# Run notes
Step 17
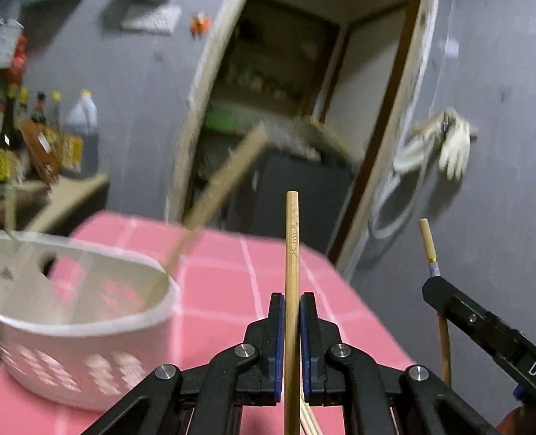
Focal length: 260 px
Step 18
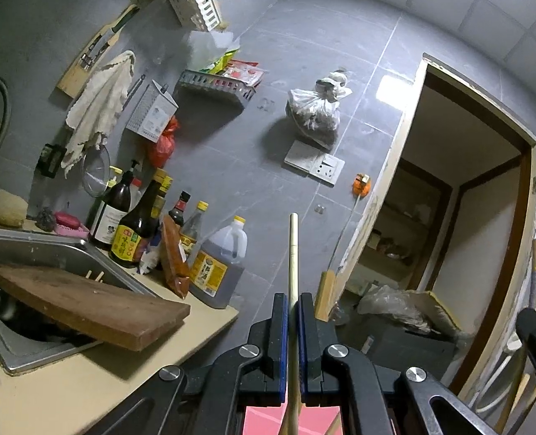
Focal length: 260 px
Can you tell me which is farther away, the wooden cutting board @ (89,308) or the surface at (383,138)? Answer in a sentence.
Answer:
It would be the surface at (383,138).
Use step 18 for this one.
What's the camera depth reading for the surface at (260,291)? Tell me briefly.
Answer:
Roughly 731 mm from the viewpoint.
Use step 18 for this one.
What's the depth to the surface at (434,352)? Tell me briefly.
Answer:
944 mm from the camera.
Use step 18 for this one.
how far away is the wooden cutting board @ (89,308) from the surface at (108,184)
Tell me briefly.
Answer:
Approximately 527 mm.
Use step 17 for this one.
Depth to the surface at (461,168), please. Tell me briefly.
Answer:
Looks like 615 mm.
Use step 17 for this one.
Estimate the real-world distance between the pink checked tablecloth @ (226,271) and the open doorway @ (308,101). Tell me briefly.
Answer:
Around 1925 mm.
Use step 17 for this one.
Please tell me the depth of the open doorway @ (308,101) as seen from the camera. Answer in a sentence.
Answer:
That's 1948 mm.
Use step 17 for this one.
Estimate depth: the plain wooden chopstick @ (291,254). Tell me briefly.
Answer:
Estimated at 138 mm.
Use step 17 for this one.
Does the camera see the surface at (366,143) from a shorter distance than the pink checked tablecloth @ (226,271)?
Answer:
No
